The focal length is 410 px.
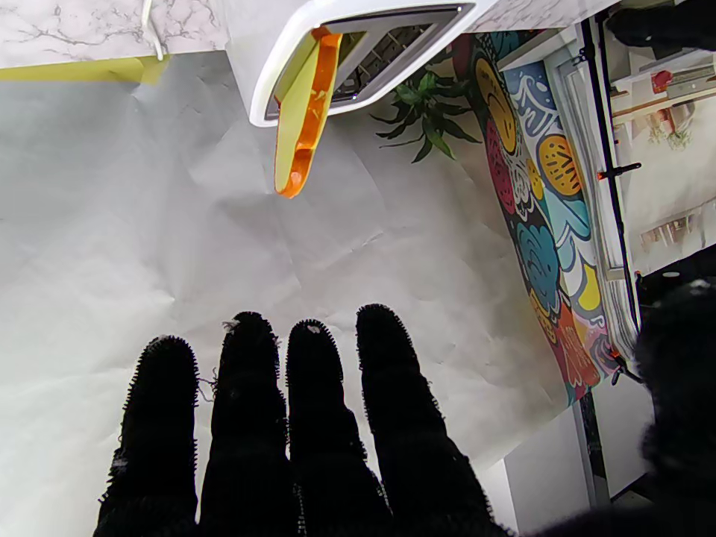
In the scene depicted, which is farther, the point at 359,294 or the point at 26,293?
the point at 359,294

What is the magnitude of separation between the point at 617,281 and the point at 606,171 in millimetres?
340

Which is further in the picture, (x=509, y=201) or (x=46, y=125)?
(x=509, y=201)

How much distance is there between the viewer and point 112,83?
73.3 cm

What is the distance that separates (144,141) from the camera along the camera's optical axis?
0.785 metres

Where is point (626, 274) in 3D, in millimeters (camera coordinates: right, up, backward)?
(845, -20, -1319)

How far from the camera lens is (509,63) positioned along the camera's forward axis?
1212mm

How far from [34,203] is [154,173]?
0.709ft

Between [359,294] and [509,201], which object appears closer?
[359,294]

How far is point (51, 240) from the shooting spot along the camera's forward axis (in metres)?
0.655

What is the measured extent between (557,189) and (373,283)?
683 mm

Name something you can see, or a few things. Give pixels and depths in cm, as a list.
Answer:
- toaster (349,45): 25.2 cm

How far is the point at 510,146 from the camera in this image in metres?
1.193

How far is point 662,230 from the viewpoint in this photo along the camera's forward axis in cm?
235.2

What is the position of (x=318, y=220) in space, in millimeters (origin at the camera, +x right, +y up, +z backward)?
(-91, 110, -938)

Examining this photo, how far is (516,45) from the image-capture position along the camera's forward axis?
1.223 meters

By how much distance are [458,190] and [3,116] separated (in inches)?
37.15

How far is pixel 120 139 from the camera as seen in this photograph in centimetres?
74.5
